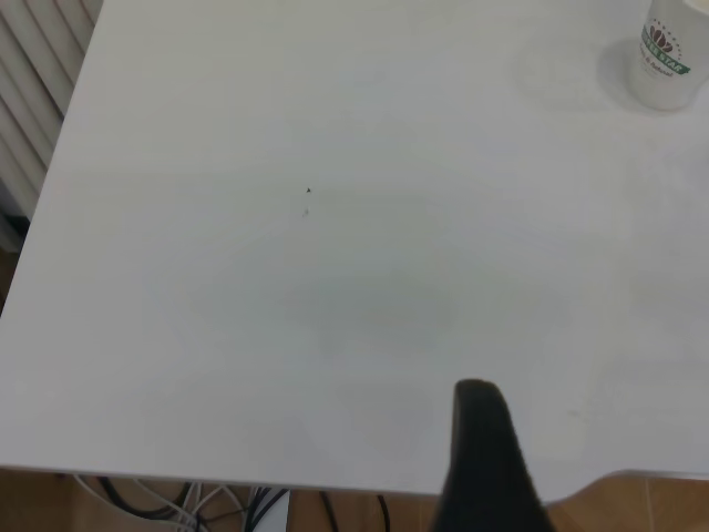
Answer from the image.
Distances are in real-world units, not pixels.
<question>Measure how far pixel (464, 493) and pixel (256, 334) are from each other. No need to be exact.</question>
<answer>43cm</answer>
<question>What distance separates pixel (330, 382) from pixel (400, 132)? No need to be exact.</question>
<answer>23cm</answer>
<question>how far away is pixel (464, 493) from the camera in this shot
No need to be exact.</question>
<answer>9cm</answer>
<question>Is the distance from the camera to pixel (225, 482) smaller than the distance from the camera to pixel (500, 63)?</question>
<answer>yes</answer>
